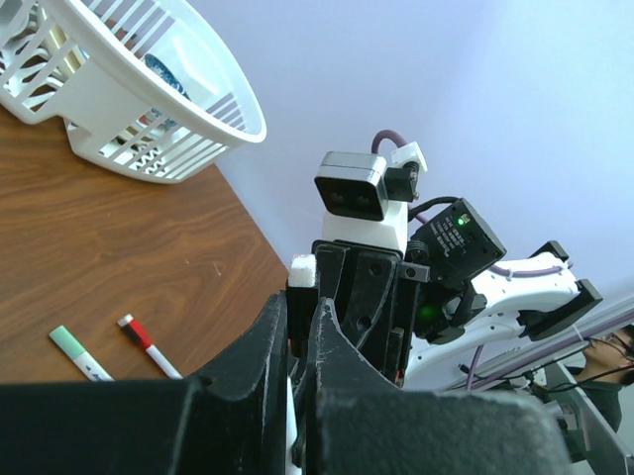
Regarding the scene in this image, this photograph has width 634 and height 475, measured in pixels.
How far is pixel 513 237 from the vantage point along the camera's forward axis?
73.3 cm

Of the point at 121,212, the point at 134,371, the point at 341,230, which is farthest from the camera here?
the point at 121,212

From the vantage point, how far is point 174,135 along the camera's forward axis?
589 millimetres

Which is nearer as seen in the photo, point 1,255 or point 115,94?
point 1,255

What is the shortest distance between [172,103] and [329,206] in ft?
0.871

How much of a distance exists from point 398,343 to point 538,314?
1.161ft

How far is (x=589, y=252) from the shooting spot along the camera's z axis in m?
0.707

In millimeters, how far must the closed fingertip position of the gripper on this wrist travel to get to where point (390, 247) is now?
119

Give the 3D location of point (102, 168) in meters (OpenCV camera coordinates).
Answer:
(-0.287, -0.094, 0.498)

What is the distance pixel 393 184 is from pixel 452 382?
71.6 centimetres

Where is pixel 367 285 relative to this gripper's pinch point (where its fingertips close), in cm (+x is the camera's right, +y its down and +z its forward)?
(3.4, 0.2, 8.3)

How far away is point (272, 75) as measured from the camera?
800 millimetres

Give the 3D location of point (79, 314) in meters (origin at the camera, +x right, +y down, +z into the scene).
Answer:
(-0.231, 0.070, 0.362)

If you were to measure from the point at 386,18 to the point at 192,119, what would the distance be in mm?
479

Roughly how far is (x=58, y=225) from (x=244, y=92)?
0.420 m

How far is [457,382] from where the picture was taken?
0.818m

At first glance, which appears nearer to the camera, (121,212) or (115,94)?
(115,94)

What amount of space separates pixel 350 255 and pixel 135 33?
2.095 feet

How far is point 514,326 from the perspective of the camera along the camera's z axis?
1.699 ft

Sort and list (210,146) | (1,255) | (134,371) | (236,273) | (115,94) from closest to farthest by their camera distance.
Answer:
1. (1,255)
2. (134,371)
3. (115,94)
4. (210,146)
5. (236,273)

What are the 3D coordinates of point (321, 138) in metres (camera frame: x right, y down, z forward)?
(-0.004, -0.214, 0.804)

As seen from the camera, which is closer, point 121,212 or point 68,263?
point 68,263

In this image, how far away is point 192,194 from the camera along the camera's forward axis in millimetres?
655

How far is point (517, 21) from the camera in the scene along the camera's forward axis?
662mm

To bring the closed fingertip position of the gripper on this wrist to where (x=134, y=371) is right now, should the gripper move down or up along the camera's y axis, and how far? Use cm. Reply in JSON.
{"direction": "down", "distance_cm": 10.5}

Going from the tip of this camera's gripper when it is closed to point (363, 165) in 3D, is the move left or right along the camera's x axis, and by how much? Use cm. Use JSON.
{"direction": "right", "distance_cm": 3.2}

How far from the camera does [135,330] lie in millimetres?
390
